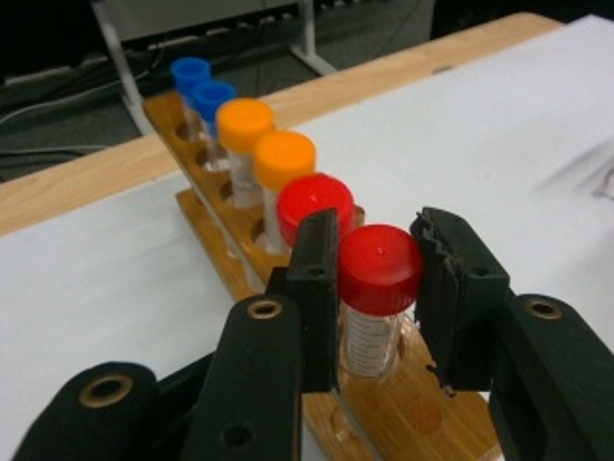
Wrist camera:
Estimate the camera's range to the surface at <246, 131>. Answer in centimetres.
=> 15.1 cm
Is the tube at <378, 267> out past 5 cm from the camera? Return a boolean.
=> true
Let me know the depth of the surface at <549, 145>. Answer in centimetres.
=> 34.3 cm
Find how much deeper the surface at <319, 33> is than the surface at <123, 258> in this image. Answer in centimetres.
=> 178.5 cm
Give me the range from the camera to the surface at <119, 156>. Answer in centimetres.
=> 39.2 cm
